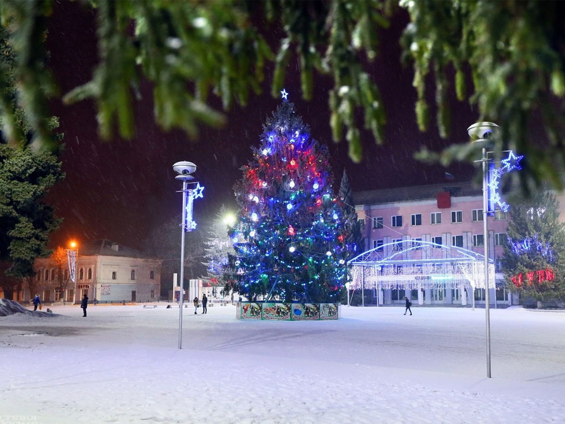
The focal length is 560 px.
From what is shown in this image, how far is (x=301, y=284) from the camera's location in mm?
30371

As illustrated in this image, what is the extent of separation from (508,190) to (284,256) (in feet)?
91.6

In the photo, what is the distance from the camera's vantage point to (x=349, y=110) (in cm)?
243

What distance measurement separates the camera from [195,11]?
6.73ft

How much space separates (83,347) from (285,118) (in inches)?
797

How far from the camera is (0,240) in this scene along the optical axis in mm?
30023

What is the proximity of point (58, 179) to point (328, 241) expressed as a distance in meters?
15.6

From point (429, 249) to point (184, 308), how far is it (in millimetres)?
25289

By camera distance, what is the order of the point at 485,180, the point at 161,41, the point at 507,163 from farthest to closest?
1. the point at 485,180
2. the point at 507,163
3. the point at 161,41

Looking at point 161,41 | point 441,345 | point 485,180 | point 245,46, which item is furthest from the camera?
point 441,345

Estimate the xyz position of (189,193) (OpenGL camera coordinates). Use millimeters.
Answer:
(-3188, 633, -19371)

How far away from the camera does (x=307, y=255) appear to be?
99.1 feet

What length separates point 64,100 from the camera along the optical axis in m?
2.38

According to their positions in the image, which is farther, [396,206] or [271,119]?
[396,206]

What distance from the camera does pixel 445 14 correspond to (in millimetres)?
2657

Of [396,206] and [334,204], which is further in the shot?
[396,206]

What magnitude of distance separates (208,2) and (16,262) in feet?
102

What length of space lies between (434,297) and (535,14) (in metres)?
61.1

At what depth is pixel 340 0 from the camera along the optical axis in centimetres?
253

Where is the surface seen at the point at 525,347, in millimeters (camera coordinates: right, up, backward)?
(7060, -3939, -16287)

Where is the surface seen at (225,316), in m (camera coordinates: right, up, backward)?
(-3.59, -6.57, -35.51)

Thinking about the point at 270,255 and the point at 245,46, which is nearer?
the point at 245,46

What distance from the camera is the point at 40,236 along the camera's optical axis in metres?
30.3
